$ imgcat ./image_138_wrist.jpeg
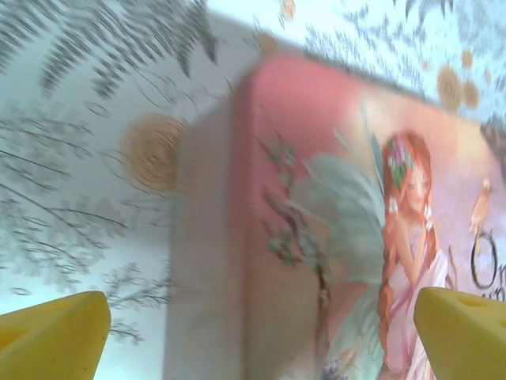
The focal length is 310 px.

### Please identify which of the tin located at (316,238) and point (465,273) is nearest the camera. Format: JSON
{"answer": "tin located at (316,238)"}

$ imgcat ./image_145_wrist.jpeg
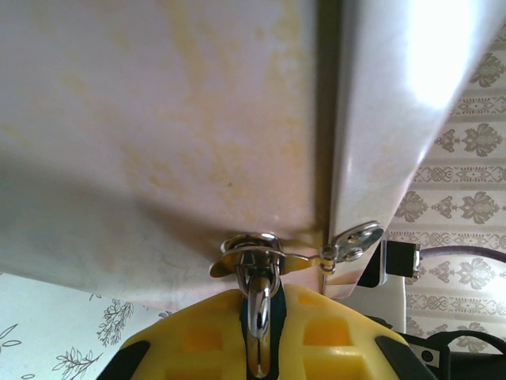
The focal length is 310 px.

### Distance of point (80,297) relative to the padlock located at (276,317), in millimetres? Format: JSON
{"answer_mm": 114}

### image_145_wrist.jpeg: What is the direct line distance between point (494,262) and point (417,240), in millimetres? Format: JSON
{"answer_mm": 155}

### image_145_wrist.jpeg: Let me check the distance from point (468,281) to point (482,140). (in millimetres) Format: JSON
{"answer_mm": 299}

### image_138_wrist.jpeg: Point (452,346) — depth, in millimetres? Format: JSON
{"answer_mm": 77}

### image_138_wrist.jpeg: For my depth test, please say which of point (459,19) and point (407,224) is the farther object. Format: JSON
{"answer": "point (459,19)"}

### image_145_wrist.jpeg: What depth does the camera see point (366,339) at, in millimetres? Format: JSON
{"answer_mm": 63}

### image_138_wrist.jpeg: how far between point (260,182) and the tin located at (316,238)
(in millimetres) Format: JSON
{"answer_mm": 24}

